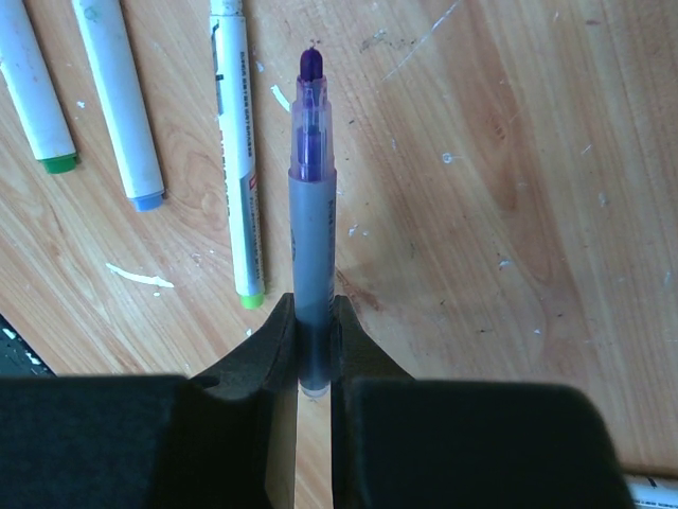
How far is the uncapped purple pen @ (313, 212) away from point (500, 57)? 2.6 in
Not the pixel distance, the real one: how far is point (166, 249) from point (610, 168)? 6.2 in
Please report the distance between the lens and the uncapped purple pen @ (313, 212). 3.7 in
